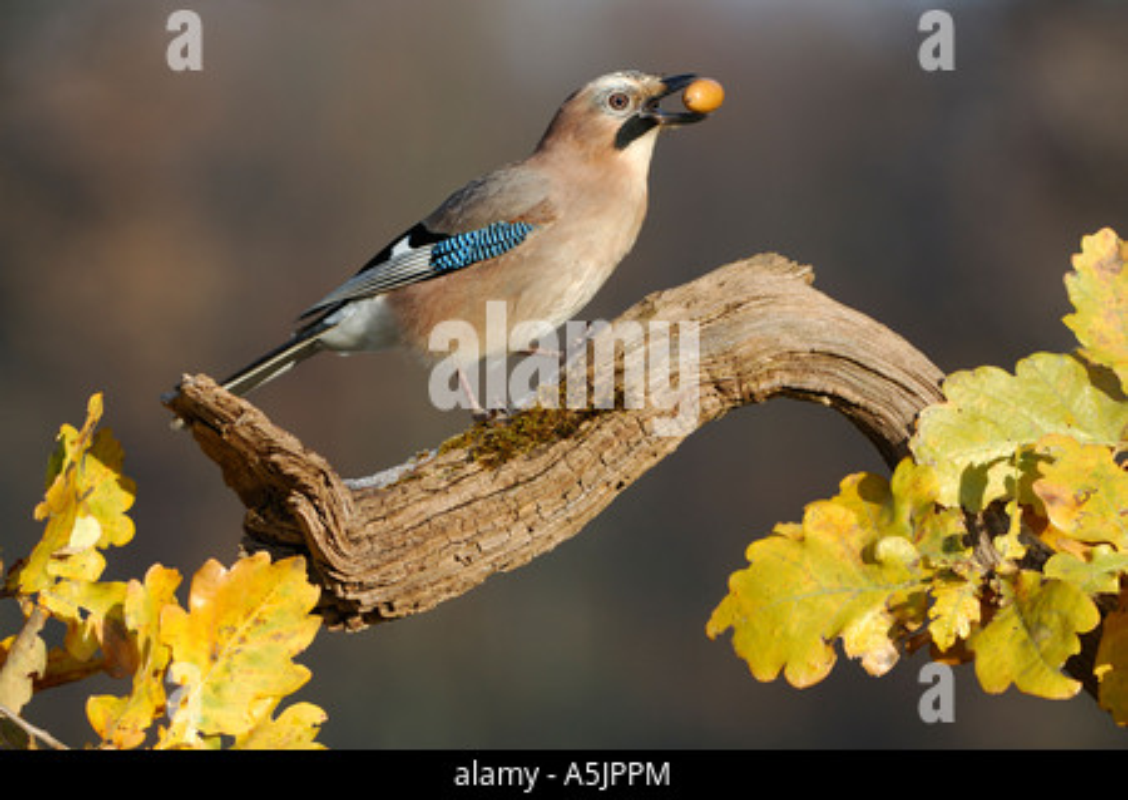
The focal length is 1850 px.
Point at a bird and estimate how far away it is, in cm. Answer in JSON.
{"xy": [507, 236], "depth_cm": 129.2}
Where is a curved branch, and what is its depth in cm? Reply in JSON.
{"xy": [557, 450], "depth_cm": 104.4}
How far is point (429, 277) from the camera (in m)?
1.303
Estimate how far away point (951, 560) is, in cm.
84.7
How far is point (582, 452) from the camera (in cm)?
103.9
